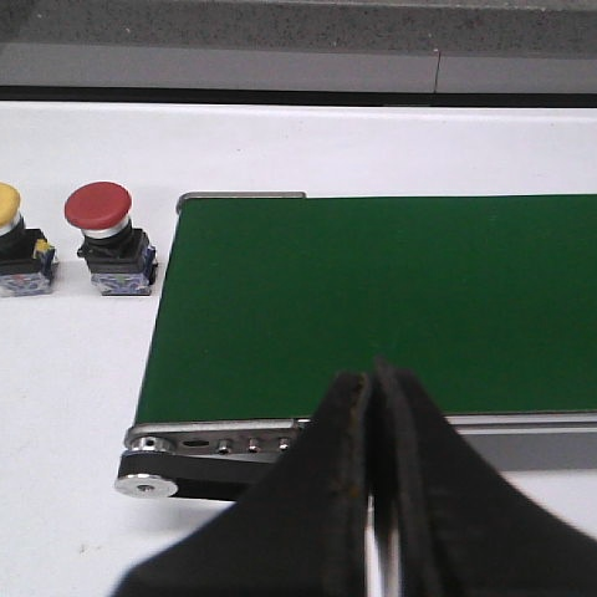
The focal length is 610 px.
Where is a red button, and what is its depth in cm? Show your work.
Position in the image: (98, 205)
Edges: (65, 205), (131, 205)
Apparent size = 131 - 65 = 66 px
Real size: about 3.8 cm
Depth = focal length * real size / apparent size = 610 * 3.8 / 66 = 35.1 cm
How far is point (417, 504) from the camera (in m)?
0.075
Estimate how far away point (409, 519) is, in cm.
7.5
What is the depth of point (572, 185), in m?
0.497
